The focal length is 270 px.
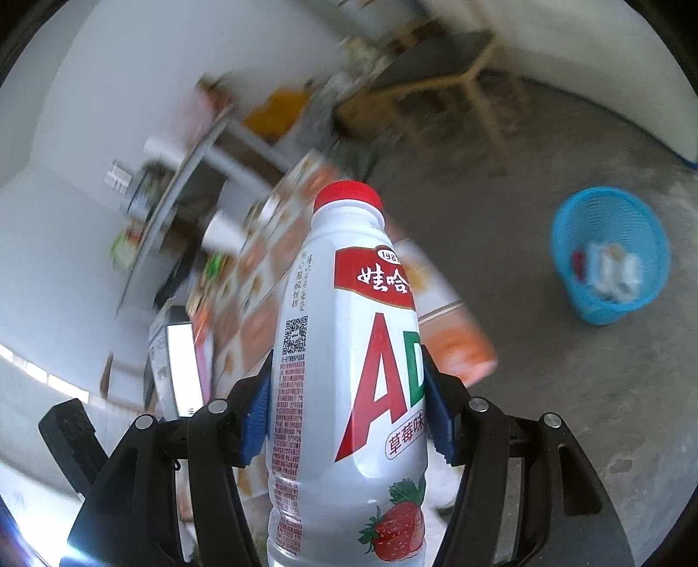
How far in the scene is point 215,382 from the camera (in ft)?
1.27

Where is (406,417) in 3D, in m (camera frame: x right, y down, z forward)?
(0.021, 0.043, 0.082)

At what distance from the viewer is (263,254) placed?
0.46m

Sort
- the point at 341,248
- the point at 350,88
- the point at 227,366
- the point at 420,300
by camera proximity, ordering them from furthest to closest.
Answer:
the point at 350,88
the point at 227,366
the point at 420,300
the point at 341,248

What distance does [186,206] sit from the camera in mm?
1944

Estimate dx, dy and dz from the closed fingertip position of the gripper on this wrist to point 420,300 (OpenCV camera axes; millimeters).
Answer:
(63, -26, 95)

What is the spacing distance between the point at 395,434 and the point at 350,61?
2.04 meters

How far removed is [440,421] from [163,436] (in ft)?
0.30

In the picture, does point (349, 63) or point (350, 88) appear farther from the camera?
point (349, 63)

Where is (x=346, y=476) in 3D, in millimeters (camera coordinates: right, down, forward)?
(0, 57, 67)

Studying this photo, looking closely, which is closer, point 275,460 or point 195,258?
point 275,460

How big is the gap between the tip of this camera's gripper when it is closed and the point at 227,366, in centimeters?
32.6

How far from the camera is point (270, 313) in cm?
35.3

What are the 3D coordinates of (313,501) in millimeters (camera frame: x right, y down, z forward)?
(-10, 68, 65)

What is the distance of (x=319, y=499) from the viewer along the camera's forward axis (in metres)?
0.07

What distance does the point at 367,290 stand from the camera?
0.10 m

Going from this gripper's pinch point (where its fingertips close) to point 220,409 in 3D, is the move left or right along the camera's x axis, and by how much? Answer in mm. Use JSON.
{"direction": "left", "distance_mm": 42}

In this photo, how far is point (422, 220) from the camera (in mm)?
889

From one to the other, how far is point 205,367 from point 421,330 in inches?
14.44

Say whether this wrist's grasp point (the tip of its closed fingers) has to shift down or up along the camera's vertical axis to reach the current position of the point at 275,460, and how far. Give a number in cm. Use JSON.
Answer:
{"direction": "down", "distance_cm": 2.5}

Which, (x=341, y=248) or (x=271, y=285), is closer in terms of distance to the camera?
(x=341, y=248)

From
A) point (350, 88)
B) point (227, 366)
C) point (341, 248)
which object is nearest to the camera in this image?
point (341, 248)

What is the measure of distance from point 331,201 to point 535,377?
60.4 centimetres

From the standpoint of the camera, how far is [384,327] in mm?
92

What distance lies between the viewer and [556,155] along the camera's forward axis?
59.4 cm

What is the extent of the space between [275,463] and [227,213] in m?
1.63

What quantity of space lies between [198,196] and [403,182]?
1.57m
